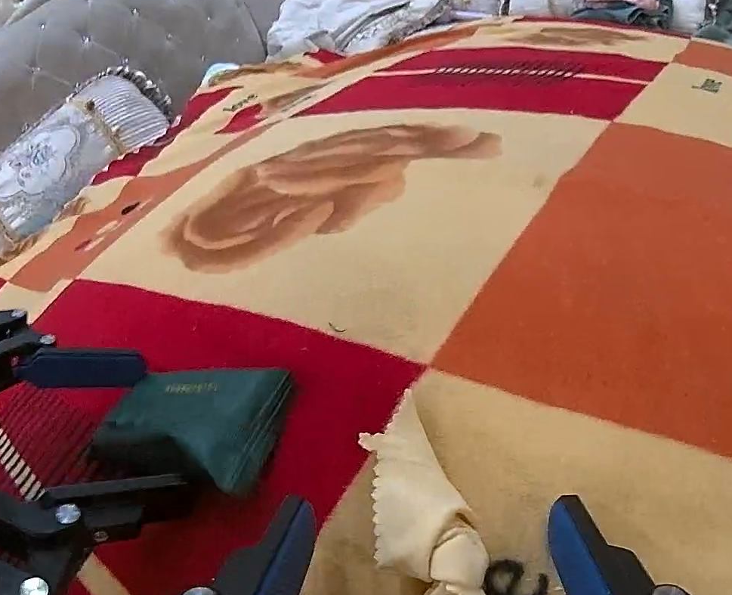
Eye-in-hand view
| pixel (481, 275) camera range | 7.4 in |
| pixel (322, 40) z distance from camera | 48.1 in |
| farther from lens, pixel (220, 224) or pixel (324, 94) | pixel (324, 94) |
| pixel (292, 186) camera depth | 12.1 in |
| nearest to cam (pixel (610, 336)|pixel (556, 243)) | pixel (610, 336) |
